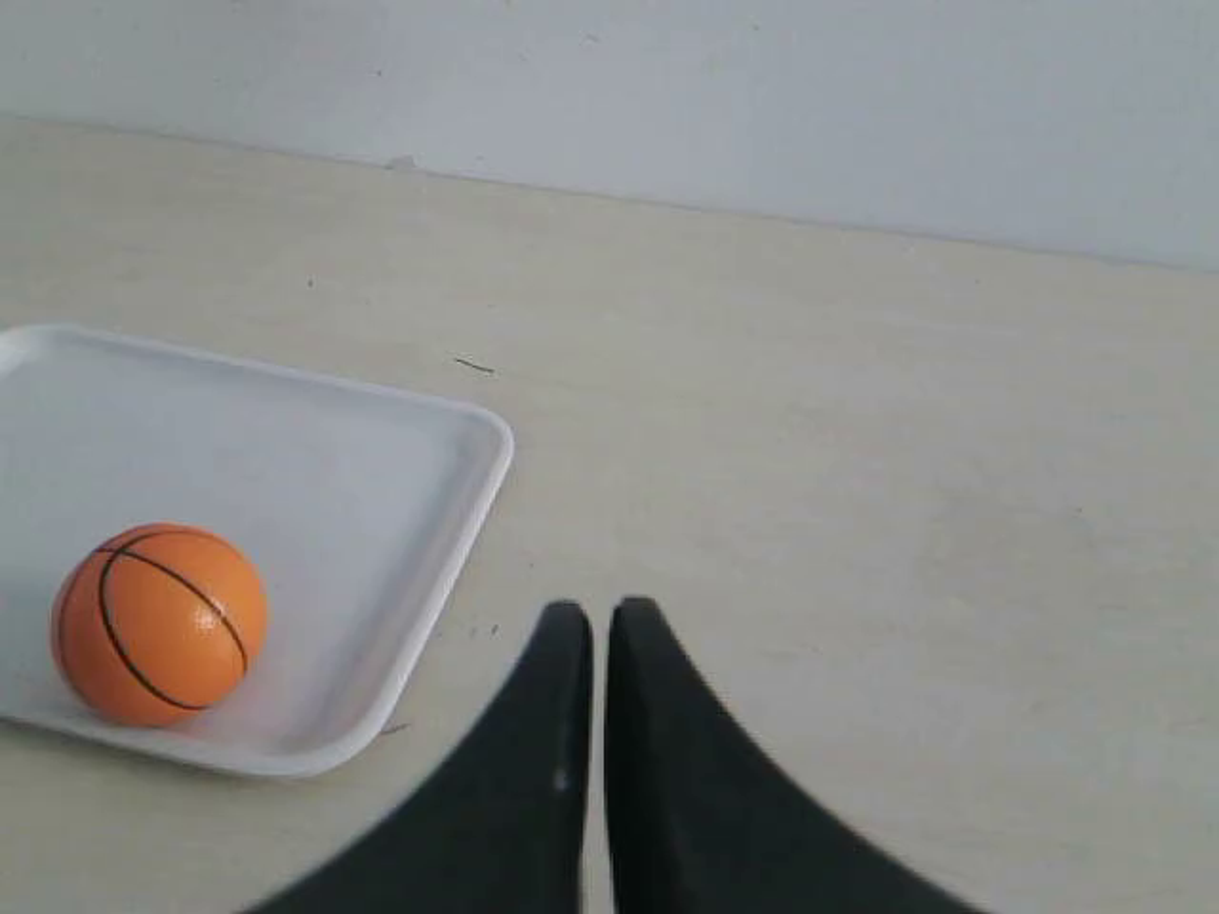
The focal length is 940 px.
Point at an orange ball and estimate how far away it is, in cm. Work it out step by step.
Pixel: (159, 621)
Edge pixels: (82, 562), (236, 686)
Apparent size = √((236 - 82)² + (686 - 562)²) = 198 px
Real size ≈ 5.8 cm
Distance from the camera = focal length × real size / apparent size = 940 × 5.8 / 198 = 27.5 cm
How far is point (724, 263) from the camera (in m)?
0.595
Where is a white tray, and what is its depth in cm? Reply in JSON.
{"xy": [326, 448], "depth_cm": 41.6}
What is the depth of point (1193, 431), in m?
0.481
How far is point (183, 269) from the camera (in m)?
0.536
